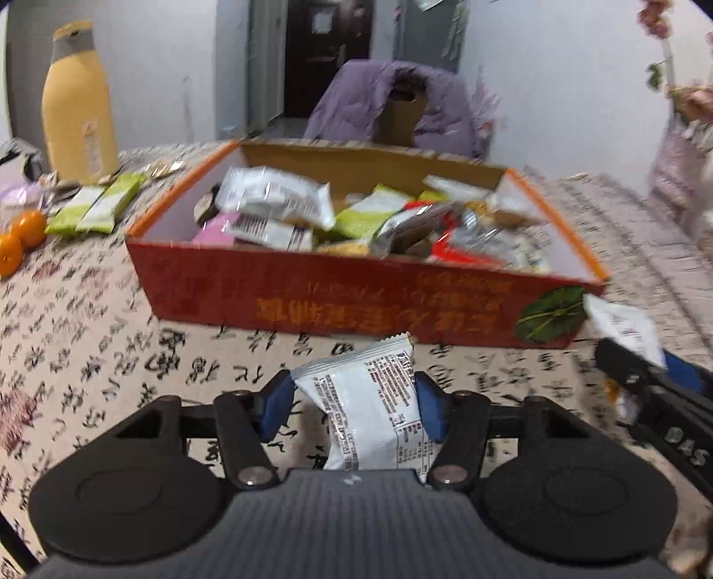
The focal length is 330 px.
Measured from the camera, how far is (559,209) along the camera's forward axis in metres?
0.470

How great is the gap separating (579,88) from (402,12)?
2.065 metres

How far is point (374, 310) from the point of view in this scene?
7.93 inches

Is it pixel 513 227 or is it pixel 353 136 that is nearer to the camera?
pixel 513 227

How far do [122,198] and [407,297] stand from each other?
381 mm

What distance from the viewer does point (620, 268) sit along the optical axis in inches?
13.59

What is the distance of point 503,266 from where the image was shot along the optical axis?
0.196 meters

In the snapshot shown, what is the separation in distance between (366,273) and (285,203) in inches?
3.09

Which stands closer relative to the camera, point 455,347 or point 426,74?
point 455,347

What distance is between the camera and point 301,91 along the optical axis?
3917mm

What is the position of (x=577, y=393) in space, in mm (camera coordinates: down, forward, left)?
(70, 195, -162)

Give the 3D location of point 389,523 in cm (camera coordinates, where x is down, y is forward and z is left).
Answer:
(3.8, 4.7, -0.6)

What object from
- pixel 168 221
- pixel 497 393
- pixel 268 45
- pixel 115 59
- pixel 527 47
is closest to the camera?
pixel 497 393

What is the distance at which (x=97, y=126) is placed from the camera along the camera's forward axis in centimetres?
37.8

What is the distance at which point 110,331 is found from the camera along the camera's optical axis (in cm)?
20.3

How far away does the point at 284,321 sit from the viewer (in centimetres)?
21.2

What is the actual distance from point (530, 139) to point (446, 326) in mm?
1565

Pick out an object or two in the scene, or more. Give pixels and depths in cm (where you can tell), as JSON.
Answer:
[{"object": "yellow bottle", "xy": [80, 112]}, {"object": "white snack packet", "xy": [370, 401], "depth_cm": 13.2}, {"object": "red cardboard box", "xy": [339, 294], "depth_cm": 19.3}, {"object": "purple jacket", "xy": [354, 104], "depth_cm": 100.2}]
